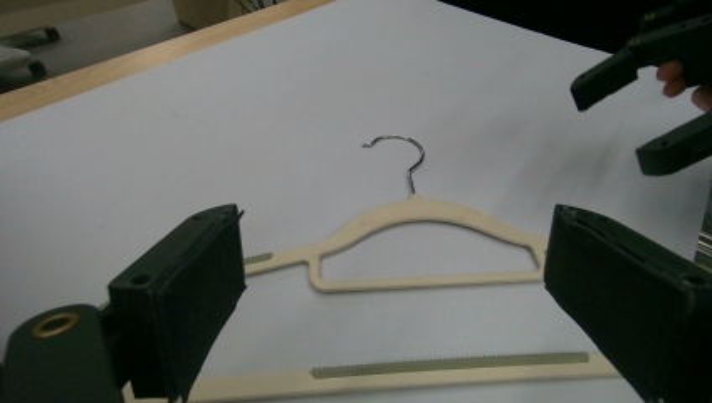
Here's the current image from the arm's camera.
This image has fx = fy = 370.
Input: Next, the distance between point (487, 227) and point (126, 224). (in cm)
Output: around 24.9 cm
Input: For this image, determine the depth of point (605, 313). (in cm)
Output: around 7.5 cm
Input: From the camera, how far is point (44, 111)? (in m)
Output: around 0.330 m
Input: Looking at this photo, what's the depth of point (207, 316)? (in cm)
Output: around 7.7 cm
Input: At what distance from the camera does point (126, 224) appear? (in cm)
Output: around 24.8 cm
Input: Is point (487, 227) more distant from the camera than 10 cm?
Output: yes
